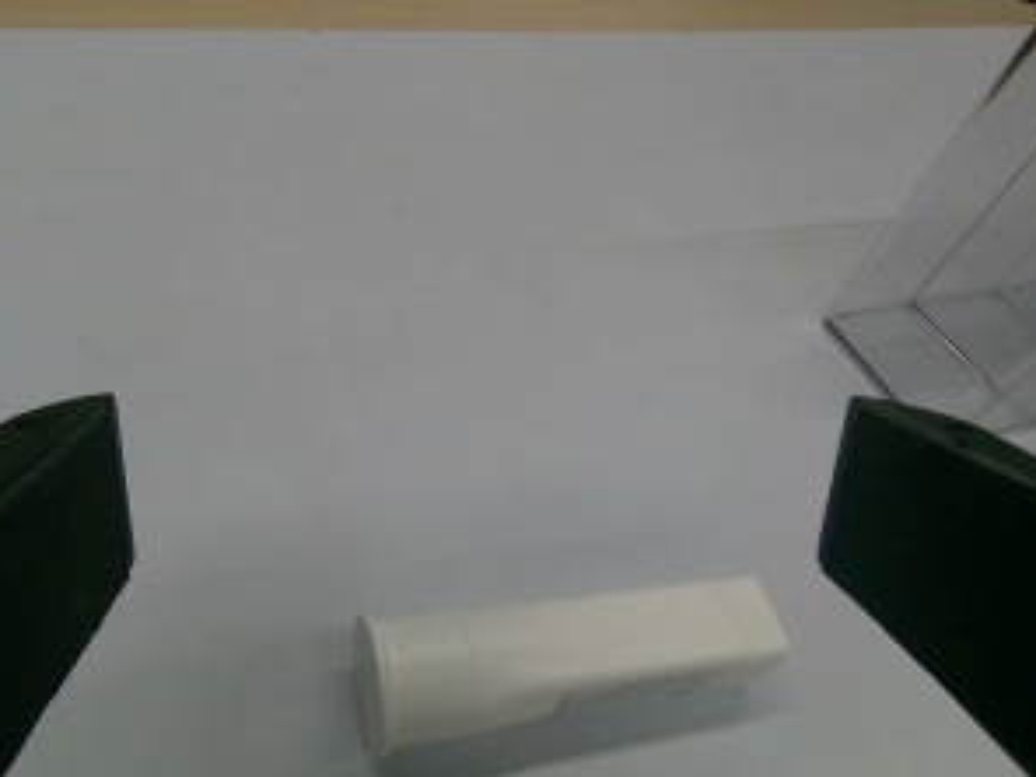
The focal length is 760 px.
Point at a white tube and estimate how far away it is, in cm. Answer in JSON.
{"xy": [460, 673], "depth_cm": 14.3}
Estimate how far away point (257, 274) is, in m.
0.239
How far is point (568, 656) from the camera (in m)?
0.150
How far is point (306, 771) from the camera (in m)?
0.151
